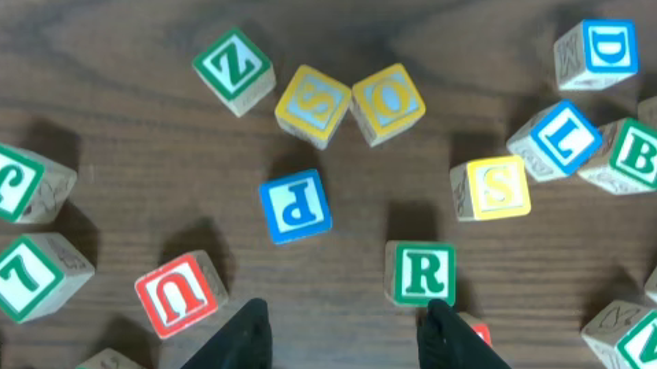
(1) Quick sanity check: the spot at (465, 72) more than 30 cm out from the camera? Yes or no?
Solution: No.
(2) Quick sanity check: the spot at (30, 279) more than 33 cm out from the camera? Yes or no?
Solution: No.
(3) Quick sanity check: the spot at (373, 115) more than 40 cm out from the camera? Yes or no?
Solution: No.
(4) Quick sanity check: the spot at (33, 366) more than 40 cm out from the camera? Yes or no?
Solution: No.
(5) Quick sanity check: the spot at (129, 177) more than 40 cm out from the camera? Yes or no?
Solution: No.
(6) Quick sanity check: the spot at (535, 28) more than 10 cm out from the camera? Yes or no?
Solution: Yes.
